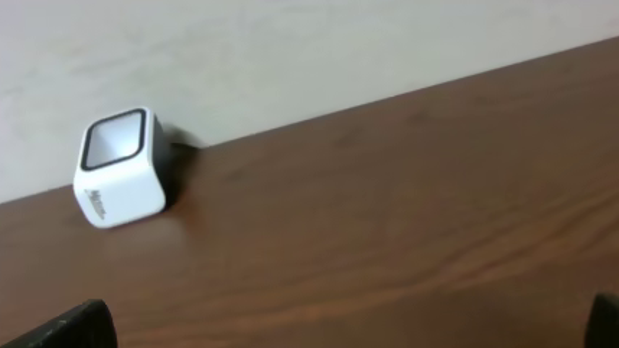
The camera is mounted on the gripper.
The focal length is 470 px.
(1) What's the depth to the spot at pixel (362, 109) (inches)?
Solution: 23.9
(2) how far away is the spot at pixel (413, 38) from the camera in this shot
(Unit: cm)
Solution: 57.5
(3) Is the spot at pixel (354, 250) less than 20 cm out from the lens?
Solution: No.
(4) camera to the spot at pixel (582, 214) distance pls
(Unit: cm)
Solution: 33.3
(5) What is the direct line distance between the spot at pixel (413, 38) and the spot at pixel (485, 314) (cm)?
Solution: 38.6
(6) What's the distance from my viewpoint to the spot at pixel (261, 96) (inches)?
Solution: 24.0
